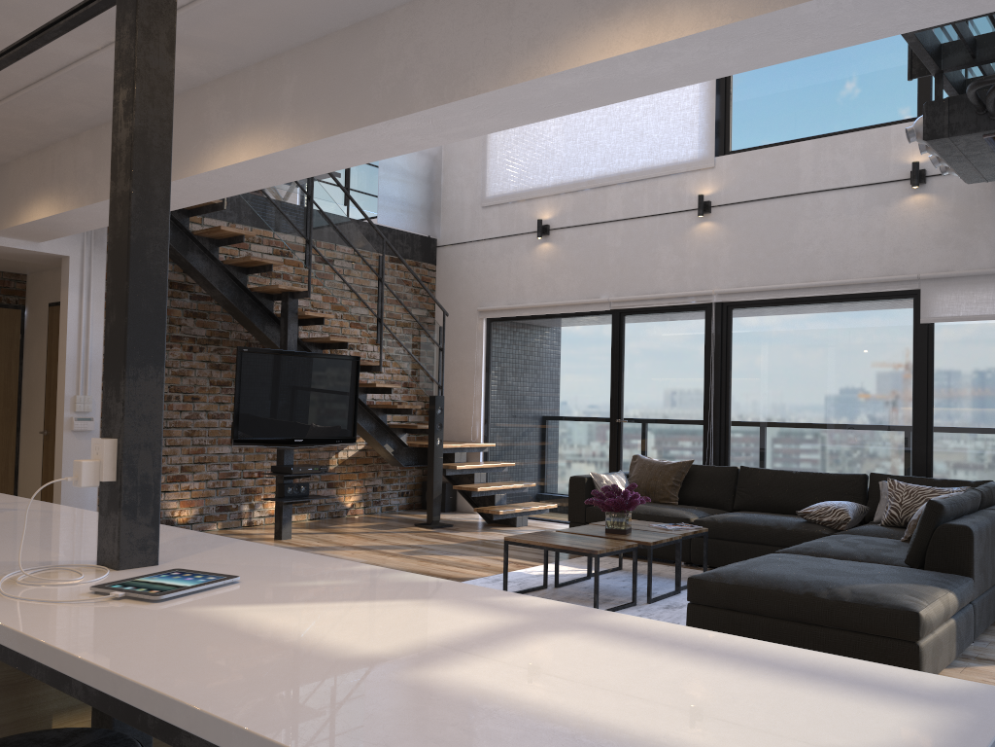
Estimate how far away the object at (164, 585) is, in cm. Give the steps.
Opposite edges: (91, 590), (239, 577)
True span ≈ 30.5 cm
Apparent span = √((239 − 91)² + (590 − 577)²) = 149 px
Focal length ≈ 860 px
Depth = focal length × true span / apparent span = 860 × 30.5 / 149 = 176.0 cm
